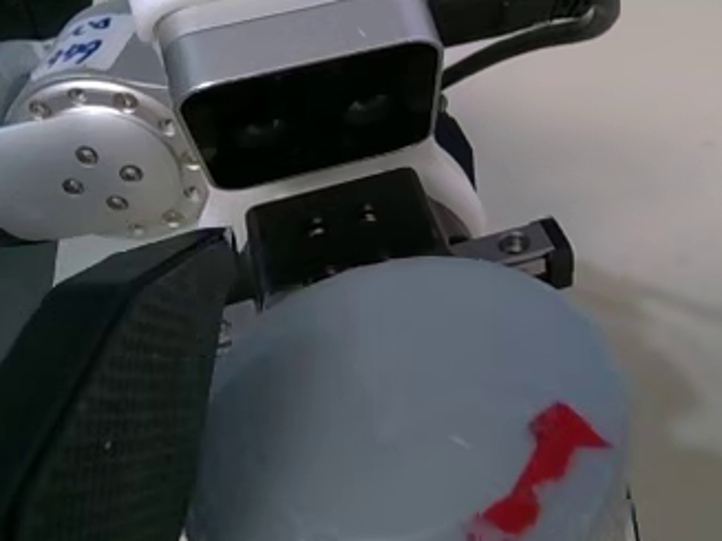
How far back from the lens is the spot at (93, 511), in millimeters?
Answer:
The spot at (93, 511) sits about 70 mm away.
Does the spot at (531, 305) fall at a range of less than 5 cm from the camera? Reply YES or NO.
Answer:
NO.
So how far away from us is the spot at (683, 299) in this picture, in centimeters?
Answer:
28.8 cm or so.
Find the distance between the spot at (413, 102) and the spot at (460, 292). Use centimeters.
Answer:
They're about 5.2 cm apart.
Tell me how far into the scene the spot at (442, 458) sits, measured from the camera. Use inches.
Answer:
Around 3.3 in.
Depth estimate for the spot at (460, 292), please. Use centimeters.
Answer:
The depth is 10.0 cm.
